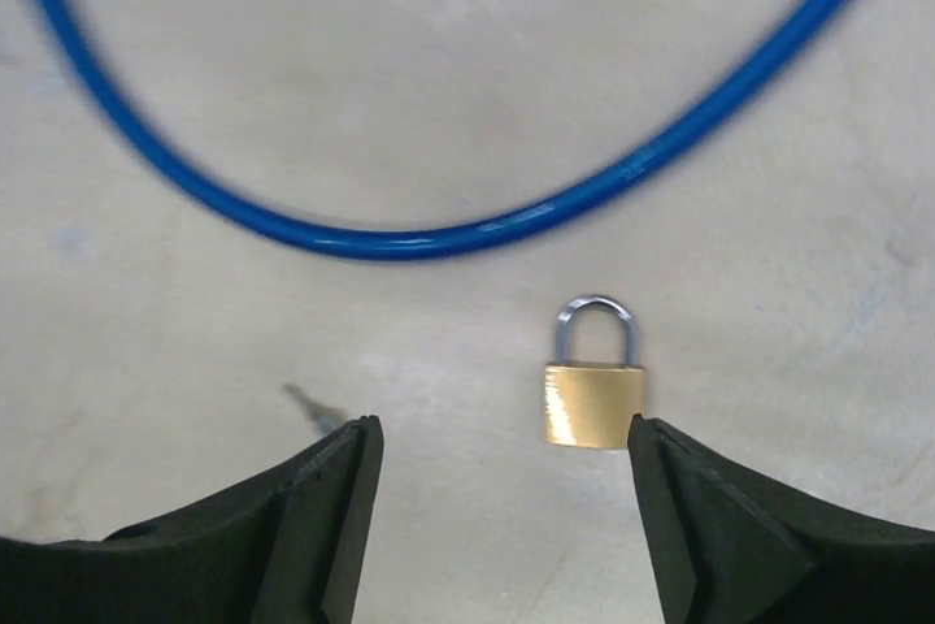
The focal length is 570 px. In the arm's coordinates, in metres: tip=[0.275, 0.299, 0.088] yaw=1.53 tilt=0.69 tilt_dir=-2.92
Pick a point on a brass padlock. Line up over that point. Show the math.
Brass padlock: pixel (594, 390)
Spot straight below the gripper: (549, 356)
Gap right in the image: about 0.018 m
Gap up in the image: about -0.011 m
Image right, in the arm's axes = (cos(yaw), sin(yaw)) = (cos(1.53), sin(1.53)) = (0.041, 0.999)
Image up, in the arm's axes = (-sin(yaw), cos(yaw)) = (-0.999, 0.041)
Move = gap right * image right + gap up * image up = 0.018 * (0.041, 0.999) + (-0.011) * (-0.999, 0.041) = (0.012, 0.018) m
Target = tip + move = (0.275, 0.299) + (0.012, 0.018) = (0.287, 0.317) m
Length of the move = sqrt(0.012^2 + 0.018^2) = 0.022 m
Already lined up (within 0.02 m)? 0.022 >= 0.02, so no
